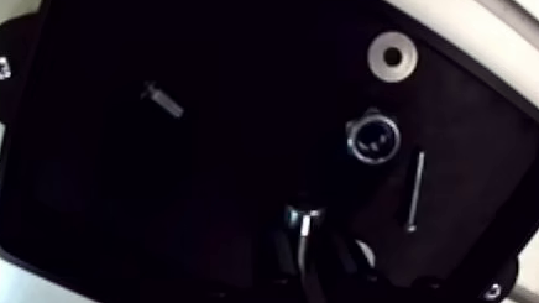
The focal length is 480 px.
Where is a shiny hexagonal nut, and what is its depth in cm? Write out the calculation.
Location: (371, 136)
Opposite edges: (373, 111), (373, 165)
Apparent span = 165 - 111 = 54 px
Actual span: about 1.8 cm
Distance from the camera = focal length * actual span / apparent span = 480 * 1.8 / 54 = 16.0 cm
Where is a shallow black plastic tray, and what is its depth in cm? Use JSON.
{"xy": [132, 184], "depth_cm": 17.6}
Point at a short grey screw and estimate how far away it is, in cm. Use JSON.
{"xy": [160, 98], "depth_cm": 15.6}
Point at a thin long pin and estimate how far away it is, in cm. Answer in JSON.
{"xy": [414, 193], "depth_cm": 16.8}
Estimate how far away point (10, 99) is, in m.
0.156
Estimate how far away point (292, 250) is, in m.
0.170
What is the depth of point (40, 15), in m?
0.134
